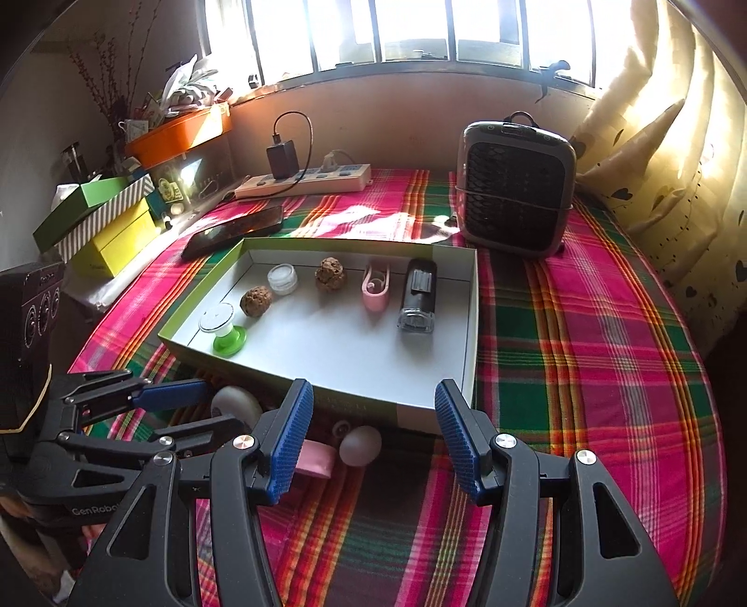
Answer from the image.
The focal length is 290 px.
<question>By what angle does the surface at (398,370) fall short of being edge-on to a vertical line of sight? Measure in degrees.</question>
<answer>90</answer>
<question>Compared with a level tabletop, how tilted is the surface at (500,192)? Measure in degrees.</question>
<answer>81</answer>
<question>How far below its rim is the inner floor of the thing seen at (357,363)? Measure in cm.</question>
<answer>3</answer>
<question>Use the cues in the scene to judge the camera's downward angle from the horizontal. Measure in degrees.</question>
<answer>44</answer>
